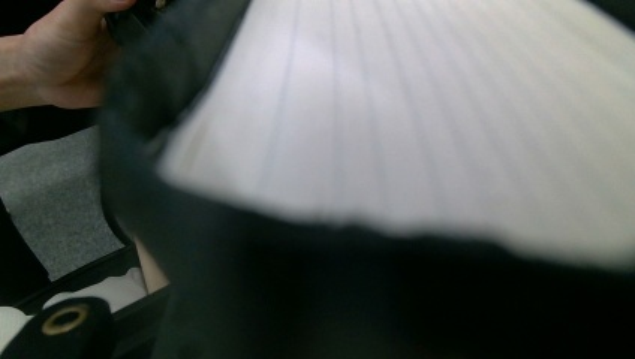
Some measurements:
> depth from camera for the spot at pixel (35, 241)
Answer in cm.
121.3 cm.
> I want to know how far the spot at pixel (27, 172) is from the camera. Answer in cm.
149.9 cm.
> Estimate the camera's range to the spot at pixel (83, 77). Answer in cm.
25.2 cm.
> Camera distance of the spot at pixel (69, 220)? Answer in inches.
50.1 in.
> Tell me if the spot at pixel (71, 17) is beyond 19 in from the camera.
No.
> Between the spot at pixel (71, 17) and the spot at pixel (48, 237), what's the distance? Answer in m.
1.361 m.
